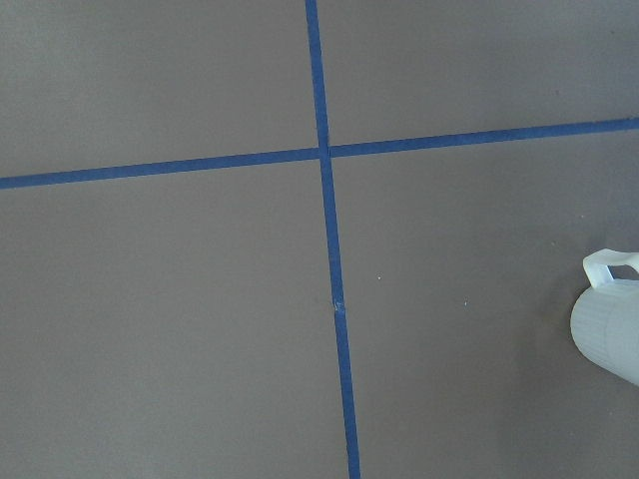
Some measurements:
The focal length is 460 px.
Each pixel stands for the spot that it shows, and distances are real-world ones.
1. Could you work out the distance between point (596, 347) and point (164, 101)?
Approximately 0.408 m.
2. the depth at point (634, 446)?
Approximately 0.399 m.
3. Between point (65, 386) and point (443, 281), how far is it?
Approximately 0.341 m.
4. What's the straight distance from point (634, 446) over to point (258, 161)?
Approximately 0.409 m.
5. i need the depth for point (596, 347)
Approximately 0.361 m.
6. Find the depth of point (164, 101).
Approximately 0.403 m.
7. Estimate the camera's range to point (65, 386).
Approximately 0.404 m.
